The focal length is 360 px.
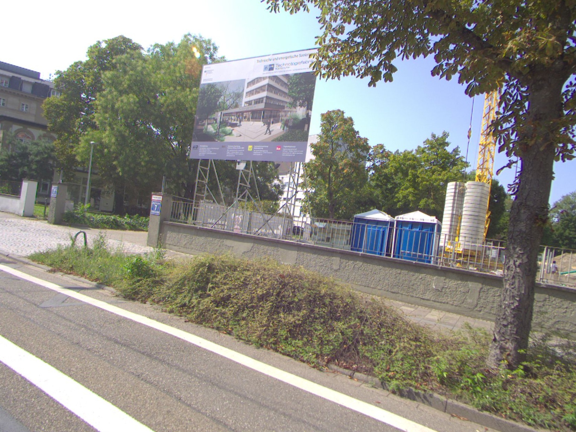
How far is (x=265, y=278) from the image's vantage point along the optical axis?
5.65 meters

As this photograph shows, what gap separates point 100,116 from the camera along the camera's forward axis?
82.6 ft

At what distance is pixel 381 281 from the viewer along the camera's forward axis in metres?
8.94

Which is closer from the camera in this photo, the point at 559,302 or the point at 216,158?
the point at 559,302

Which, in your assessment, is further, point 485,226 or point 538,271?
point 485,226

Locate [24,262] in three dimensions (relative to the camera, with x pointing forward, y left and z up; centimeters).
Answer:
(830, 618, -106)

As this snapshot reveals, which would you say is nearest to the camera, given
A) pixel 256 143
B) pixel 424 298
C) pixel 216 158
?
pixel 424 298

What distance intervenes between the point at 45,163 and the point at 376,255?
3123cm

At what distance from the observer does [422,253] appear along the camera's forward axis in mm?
8751

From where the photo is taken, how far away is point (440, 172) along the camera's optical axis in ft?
103

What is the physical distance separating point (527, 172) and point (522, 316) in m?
1.63

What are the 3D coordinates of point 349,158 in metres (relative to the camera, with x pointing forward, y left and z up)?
(44.47, -7.67, 6.80)

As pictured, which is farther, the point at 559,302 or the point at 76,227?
the point at 76,227

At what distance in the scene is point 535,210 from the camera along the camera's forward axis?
13.4 ft

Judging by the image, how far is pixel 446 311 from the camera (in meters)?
8.06

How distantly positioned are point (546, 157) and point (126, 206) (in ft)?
138

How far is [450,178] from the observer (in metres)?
32.0

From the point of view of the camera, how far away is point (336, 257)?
960 cm

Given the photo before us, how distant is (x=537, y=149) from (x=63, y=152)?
3545 cm

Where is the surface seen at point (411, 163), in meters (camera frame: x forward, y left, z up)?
(33.25, -11.51, 4.66)

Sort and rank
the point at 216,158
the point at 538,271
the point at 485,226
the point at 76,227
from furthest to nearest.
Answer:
1. the point at 485,226
2. the point at 76,227
3. the point at 216,158
4. the point at 538,271

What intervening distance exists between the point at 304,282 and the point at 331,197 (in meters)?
34.7

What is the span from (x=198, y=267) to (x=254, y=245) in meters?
4.90
